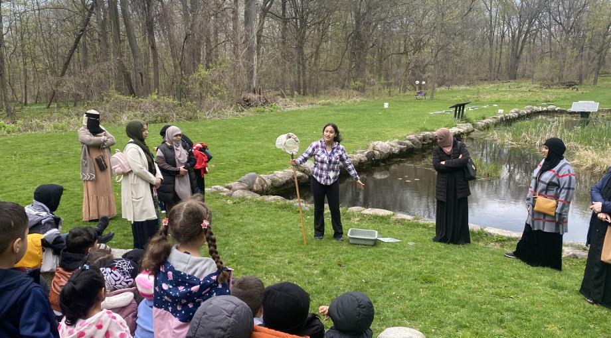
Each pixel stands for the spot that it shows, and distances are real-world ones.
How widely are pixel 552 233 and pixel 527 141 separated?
11.8 metres

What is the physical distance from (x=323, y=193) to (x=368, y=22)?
102 ft

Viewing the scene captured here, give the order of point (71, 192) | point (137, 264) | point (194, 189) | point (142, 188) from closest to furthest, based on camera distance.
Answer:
point (137, 264)
point (142, 188)
point (194, 189)
point (71, 192)

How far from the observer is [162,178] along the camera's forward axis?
5.67 m

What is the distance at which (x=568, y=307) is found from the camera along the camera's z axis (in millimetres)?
4258

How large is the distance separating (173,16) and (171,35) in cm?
101

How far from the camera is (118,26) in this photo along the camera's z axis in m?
21.4

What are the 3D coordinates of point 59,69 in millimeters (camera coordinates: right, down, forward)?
(-16539, -6674, 28312)

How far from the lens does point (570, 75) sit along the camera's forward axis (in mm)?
42812

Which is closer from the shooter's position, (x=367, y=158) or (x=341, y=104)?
(x=367, y=158)

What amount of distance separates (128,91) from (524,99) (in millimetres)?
25712

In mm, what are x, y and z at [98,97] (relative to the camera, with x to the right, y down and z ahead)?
(-10076, -3477, 20516)

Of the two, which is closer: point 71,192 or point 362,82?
point 71,192

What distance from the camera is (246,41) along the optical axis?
22.8 metres

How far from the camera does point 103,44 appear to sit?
72.0ft

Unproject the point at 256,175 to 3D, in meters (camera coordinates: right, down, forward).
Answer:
(-1.14, 0.15, 9.72)

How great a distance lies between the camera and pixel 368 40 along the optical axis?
35281mm

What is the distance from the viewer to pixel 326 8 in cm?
3272

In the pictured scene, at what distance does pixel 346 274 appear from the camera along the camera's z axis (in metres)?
5.04

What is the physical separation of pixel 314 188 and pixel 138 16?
818 inches

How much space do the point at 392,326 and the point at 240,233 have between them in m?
3.24

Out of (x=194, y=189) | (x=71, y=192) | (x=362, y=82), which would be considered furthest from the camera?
(x=362, y=82)

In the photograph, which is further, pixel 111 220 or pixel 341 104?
pixel 341 104
